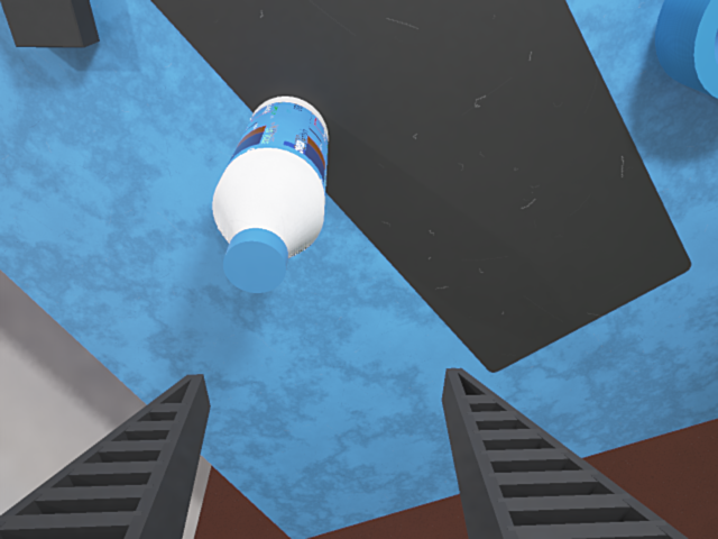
what's the forward distance to the bottle from the fingertips along the tool axis
Measure in mm.
roughly 144 millimeters
how far left-right is the surface at x=562, y=37 relative to the hand
Measure in mm.
right by 170 millimeters
distance left right from fingers to the bottle? Measure in mm.
left by 30 millimeters
Which way, and how far, should the hand shift sideways to be centered on the surface at x=187, y=32? Measure in mm.
left by 100 millimeters
how far ahead of the gripper tips is the surface at x=187, y=32 along its axis
Measure in mm.
roughly 295 millimeters
What's the sideways correction so the jaws line up with the surface at x=291, y=239? Measure in mm.
left by 21 millimeters
